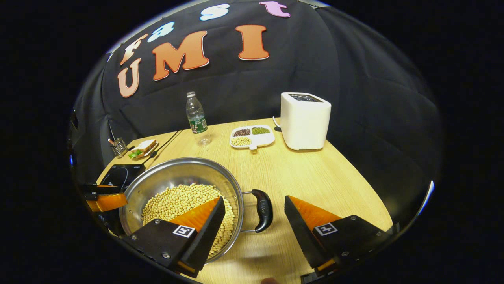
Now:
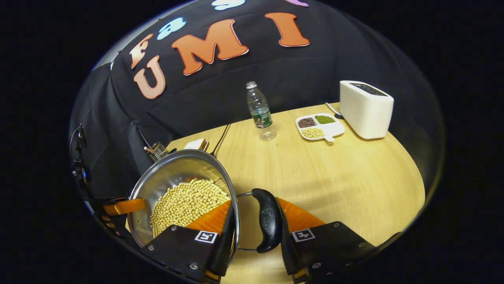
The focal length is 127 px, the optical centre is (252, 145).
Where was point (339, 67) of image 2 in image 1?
[295, 80]
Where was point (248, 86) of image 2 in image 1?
[188, 95]
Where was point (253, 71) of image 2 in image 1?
[209, 82]
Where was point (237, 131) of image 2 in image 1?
[183, 137]
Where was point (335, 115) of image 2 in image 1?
[275, 127]
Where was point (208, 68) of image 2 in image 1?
[173, 76]
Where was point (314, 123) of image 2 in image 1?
[248, 133]
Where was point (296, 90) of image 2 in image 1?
[245, 102]
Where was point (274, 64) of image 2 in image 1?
[228, 77]
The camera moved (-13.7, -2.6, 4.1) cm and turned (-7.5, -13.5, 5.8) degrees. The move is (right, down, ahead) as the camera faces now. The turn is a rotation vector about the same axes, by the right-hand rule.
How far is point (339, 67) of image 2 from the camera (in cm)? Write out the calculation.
Match in image 1: (295, 80)
Lens distortion: too large to triangulate
Depth by eye ≈ 41.8 cm
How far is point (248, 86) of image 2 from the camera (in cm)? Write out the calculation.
Match in image 1: (188, 95)
Lens distortion: too large to triangulate
Depth by eye ≈ 33.9 cm
